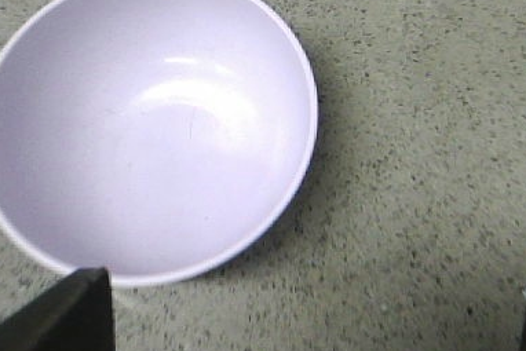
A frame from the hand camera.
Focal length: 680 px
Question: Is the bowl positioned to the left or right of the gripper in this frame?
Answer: left

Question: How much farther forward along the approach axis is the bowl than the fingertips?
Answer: about 199 millimeters

